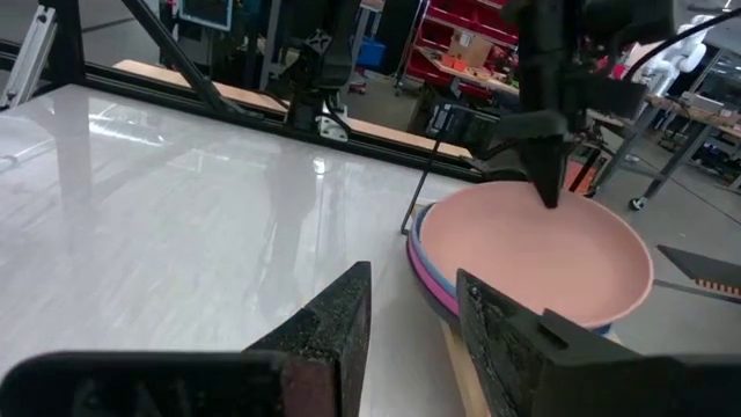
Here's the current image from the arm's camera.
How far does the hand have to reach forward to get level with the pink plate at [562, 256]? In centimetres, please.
22.6 centimetres

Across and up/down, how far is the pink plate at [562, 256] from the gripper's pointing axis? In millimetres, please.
right: 171 millimetres / down: 112 millimetres

